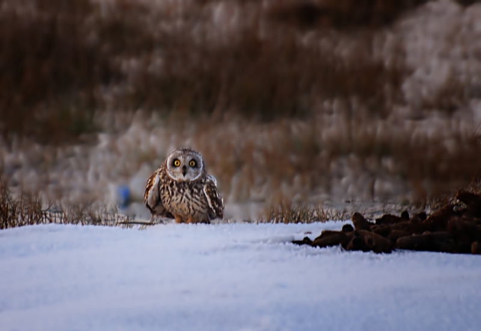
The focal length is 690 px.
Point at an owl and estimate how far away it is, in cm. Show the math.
Pixel: (183, 189)
Edge pixels: (156, 171), (222, 216)
Size in pixels = sqrt((222 - 156)^2 + (216 - 171)^2) = 80 px
Physical size: about 19.0 cm
Distance = focal length * physical size / size in pixels = 690 * 19.0 / 80 = 163.9 cm
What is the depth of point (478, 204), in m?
1.090
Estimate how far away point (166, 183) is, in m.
1.623
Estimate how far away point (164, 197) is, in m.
1.619
